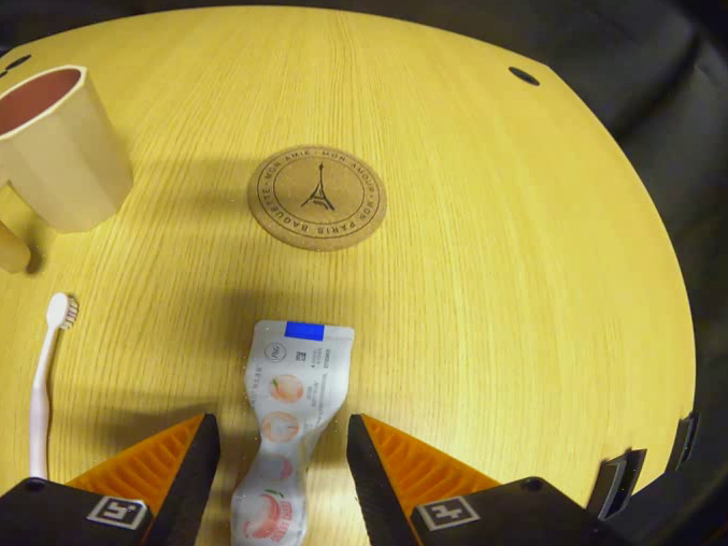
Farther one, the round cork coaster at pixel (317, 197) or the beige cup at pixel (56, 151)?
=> The round cork coaster is more distant.
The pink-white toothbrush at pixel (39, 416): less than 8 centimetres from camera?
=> no
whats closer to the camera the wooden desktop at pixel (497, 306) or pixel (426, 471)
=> The nearer one is pixel (426, 471).
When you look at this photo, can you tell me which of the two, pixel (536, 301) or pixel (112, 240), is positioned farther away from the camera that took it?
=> The farther one is pixel (536, 301).
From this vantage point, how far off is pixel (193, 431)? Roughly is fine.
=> Around 11 centimetres.
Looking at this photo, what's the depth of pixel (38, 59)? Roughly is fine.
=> 29 centimetres, roughly.
